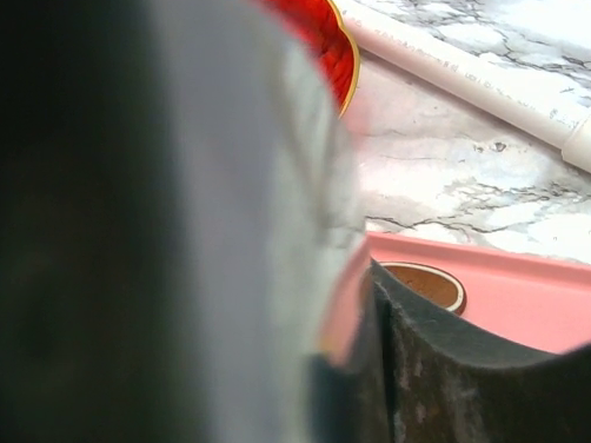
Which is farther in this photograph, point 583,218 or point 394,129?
point 394,129

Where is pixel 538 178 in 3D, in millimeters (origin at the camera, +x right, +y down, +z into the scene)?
(137, -24, 261)

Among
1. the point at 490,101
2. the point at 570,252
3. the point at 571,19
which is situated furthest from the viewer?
the point at 571,19

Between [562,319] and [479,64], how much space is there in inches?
6.00

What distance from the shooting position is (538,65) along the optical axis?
0.30 m

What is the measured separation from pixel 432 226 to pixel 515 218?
0.04m

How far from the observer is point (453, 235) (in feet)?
0.82

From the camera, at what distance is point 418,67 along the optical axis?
29.4 cm

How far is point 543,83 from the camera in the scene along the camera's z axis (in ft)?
0.97

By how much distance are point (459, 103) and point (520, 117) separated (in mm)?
43

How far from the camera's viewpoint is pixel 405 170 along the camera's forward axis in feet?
0.90

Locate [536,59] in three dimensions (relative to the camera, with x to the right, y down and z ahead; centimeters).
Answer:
(16.2, -10.9, 30.8)

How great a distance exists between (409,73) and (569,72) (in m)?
0.10

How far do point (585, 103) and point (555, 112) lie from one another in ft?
0.18

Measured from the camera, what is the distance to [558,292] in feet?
0.73

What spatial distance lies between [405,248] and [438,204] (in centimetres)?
3.8

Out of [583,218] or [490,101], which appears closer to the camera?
[583,218]

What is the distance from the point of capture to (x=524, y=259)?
227 mm

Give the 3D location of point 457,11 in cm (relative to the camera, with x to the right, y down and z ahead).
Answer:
(12.2, -15.9, 34.2)

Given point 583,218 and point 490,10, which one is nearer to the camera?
point 583,218

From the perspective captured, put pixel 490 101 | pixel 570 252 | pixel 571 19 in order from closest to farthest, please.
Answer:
pixel 570 252 → pixel 490 101 → pixel 571 19

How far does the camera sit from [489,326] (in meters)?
0.22

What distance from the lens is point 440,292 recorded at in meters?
0.22
